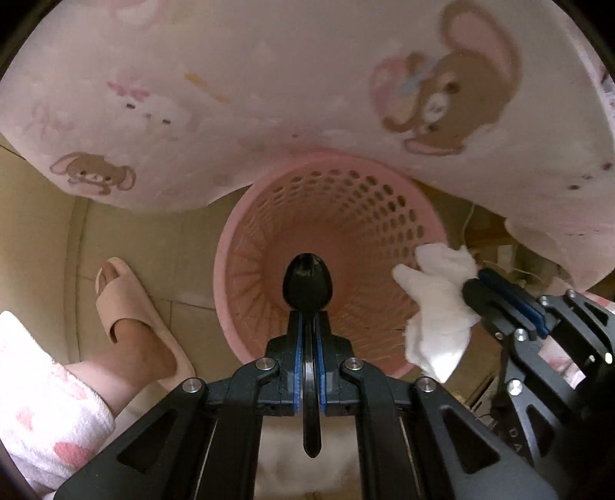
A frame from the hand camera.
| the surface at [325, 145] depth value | 156 mm |
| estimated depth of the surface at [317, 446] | 82 mm |
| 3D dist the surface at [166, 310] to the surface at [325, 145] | 386 mm |
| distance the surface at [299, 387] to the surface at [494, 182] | 153 mm |
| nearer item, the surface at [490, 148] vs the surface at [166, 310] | the surface at [490, 148] |
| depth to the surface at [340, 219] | 365 mm |
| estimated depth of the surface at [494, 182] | 106 mm |
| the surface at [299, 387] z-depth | 72 mm |
